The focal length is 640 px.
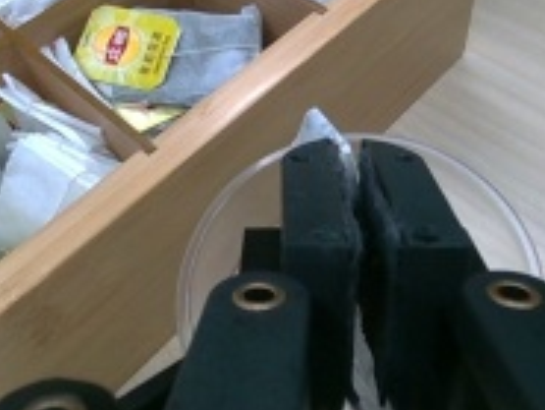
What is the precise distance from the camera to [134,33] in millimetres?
212

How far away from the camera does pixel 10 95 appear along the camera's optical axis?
0.648ft

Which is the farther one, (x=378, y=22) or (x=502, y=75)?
(x=502, y=75)

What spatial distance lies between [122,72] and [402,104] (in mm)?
113

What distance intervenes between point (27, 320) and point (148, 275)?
0.125 ft

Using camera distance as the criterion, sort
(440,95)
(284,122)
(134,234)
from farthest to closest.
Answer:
1. (440,95)
2. (284,122)
3. (134,234)

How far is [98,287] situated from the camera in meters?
0.172

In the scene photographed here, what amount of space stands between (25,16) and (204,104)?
0.085 m

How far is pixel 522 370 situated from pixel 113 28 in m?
0.187

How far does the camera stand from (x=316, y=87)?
197mm

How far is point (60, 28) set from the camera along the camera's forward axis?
211 millimetres

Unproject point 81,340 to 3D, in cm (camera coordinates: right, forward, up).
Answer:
(-5.2, 18.1, -3.7)

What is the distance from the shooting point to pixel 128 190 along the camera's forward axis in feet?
0.539

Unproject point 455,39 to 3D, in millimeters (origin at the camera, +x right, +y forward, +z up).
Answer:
(77, 261, 69)

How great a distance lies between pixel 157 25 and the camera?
213mm

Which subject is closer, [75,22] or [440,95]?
[75,22]

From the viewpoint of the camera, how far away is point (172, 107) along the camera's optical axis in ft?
0.688
